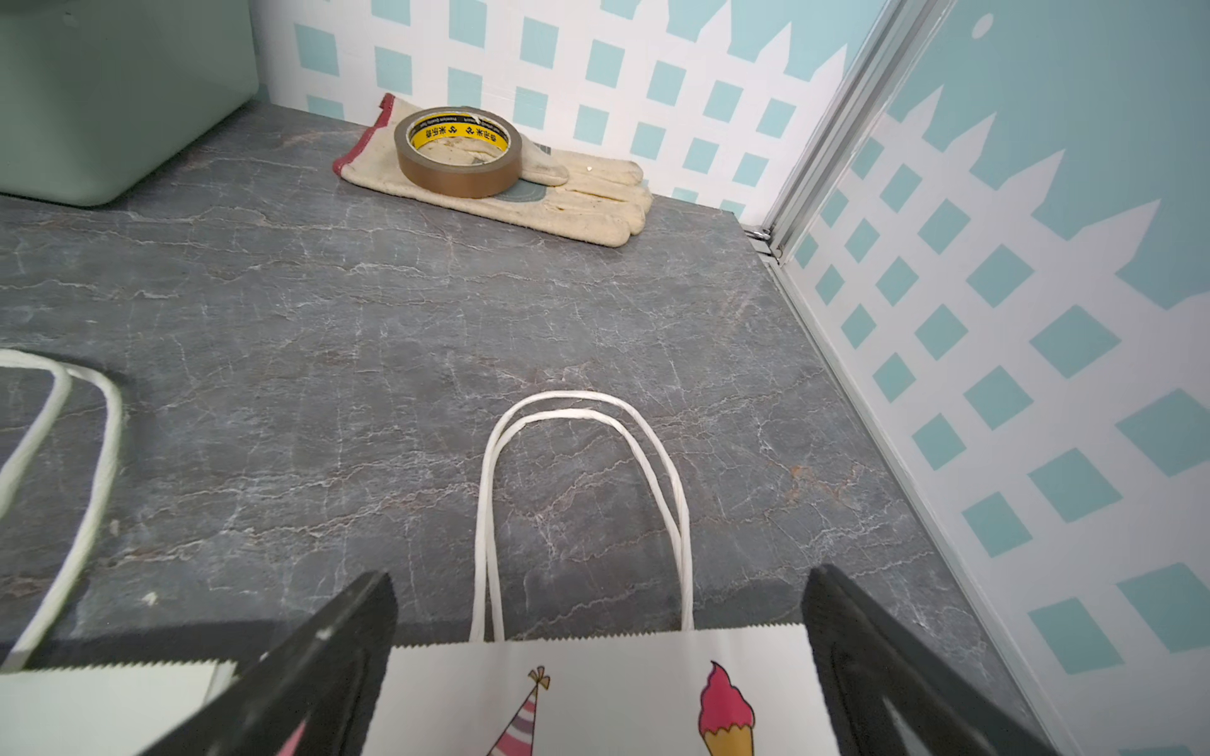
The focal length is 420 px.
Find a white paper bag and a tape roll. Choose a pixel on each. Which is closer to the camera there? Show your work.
White paper bag: pixel (691, 691), depth ≈ 14.5 cm
Tape roll: pixel (485, 179), depth ≈ 32.8 cm
Depths: 14.5 < 32.8
Answer: white paper bag
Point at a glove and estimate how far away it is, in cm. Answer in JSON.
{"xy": [577, 195], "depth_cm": 38.3}
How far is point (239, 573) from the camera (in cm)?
14.8
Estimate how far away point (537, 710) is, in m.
0.133
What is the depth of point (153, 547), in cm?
14.6
